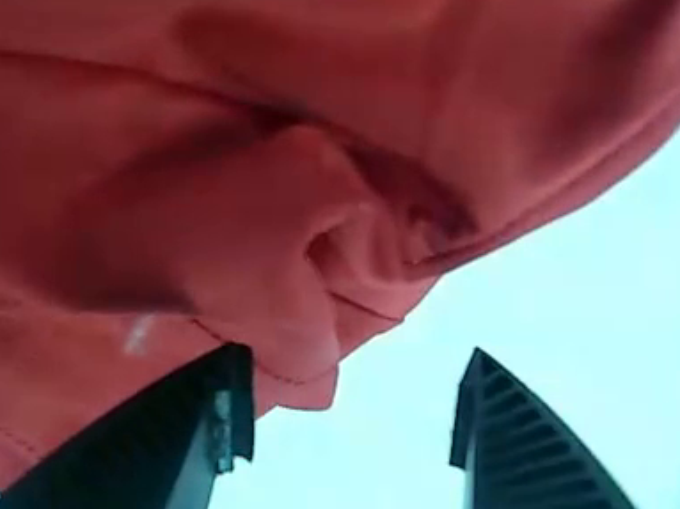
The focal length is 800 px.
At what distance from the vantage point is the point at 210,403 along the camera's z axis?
0.388 feet

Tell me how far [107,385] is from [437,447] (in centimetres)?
7.3

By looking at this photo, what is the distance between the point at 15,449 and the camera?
17.2 cm

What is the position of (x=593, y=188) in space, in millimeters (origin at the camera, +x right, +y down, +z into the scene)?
(43, -11, 140)

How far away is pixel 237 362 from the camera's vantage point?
12.8 cm

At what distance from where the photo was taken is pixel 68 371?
158mm

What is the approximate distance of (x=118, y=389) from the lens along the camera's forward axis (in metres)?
0.162

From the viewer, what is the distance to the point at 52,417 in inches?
6.51

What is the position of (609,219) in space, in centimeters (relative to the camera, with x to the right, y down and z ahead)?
(4.8, -0.6, 14.7)

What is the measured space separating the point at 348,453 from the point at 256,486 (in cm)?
2.5

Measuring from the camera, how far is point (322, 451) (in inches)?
7.10

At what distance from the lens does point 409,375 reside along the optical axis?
0.168 m

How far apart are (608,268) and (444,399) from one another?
0.143 ft

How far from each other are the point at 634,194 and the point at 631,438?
5.9 centimetres

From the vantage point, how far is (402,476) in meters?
0.183

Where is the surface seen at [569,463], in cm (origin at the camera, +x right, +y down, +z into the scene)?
(2.9, 2.7, 10.4)

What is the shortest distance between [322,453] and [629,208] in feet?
0.276
